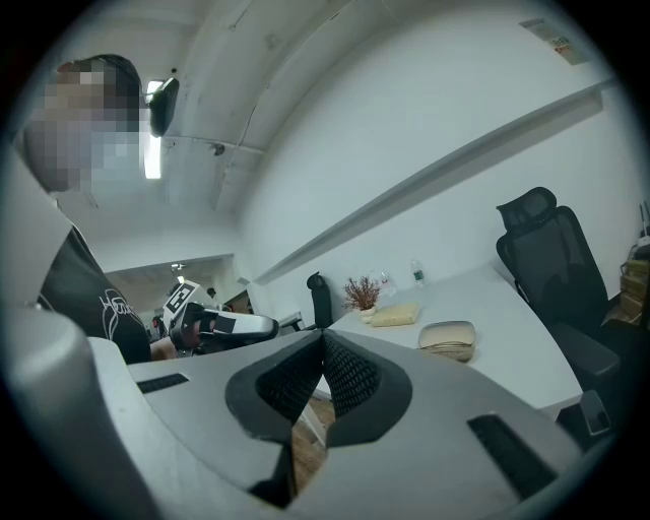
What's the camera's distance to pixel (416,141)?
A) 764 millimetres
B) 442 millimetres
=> A
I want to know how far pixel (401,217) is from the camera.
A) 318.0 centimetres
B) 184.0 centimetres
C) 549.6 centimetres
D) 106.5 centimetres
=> D
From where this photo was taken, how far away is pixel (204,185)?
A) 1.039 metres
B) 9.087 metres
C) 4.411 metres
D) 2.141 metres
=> D
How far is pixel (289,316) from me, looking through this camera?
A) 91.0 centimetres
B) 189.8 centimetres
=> B
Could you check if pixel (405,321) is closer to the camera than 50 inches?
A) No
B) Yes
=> B
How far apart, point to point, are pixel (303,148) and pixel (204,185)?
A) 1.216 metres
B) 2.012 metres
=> B
